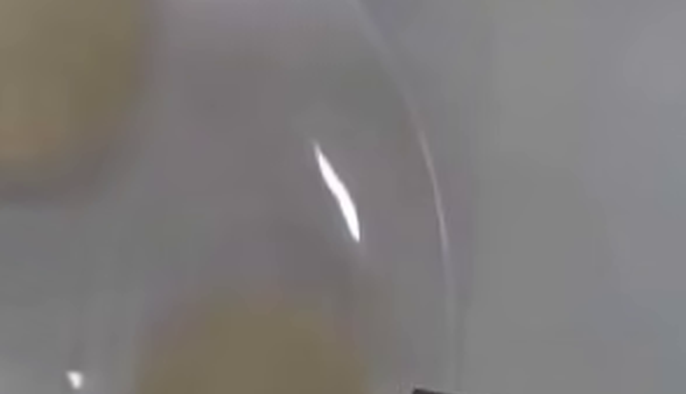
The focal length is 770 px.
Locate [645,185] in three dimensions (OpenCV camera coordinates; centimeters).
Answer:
(12.8, -0.4, 35.7)

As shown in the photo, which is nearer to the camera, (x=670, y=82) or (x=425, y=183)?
(x=425, y=183)

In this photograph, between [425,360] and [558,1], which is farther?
[558,1]

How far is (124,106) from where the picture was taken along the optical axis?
9.47 inches

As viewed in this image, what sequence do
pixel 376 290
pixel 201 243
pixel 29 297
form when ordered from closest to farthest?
pixel 29 297
pixel 201 243
pixel 376 290

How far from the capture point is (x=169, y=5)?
246 millimetres

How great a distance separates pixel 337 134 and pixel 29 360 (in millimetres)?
129

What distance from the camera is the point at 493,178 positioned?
318 mm

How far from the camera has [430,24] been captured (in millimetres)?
306

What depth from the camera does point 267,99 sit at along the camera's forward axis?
0.864ft

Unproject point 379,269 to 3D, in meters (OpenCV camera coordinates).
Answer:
(0.012, 0.026, 0.284)

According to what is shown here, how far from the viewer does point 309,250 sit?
271 mm

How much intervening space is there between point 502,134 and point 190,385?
0.524 feet

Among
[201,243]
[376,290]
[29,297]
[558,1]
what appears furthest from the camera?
[558,1]

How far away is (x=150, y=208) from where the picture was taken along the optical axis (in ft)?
0.802

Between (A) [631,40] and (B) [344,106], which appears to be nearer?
(B) [344,106]

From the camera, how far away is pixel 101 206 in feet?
0.776

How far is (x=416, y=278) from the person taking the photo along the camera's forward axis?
291mm

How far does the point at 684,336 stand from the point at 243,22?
245mm

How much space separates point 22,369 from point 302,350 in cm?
9.5

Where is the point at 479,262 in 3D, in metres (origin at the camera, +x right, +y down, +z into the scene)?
(0.052, 0.026, 0.313)

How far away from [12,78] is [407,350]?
0.168m

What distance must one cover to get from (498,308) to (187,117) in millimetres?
147
